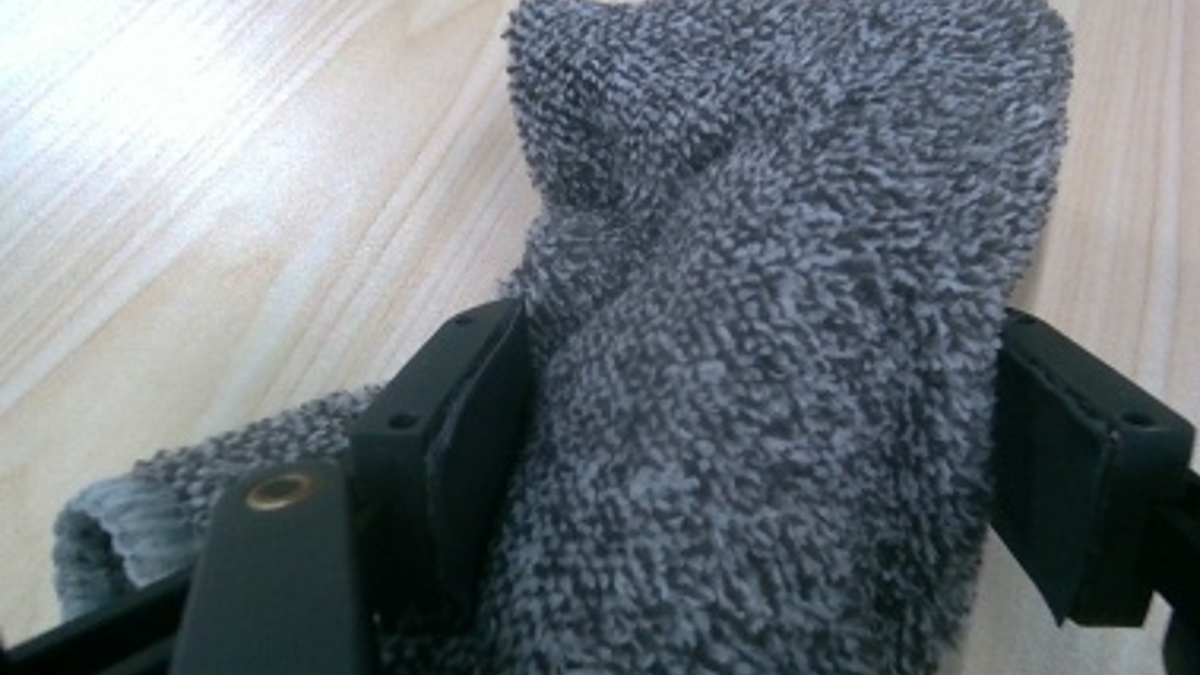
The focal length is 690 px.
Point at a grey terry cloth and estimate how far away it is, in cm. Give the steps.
Pixel: (796, 134)
Opposite edges: (508, 291), (989, 387)
Apparent span = √((989 - 508)² + (387 - 291)²) = 490 px
True span ≈ 6.4 cm
Distance from the camera = focal length · true span / apparent span = 690 · 6.4 / 490 = 9.0 cm
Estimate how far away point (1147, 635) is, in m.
0.087
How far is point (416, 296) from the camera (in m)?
0.132
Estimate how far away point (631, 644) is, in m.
0.061
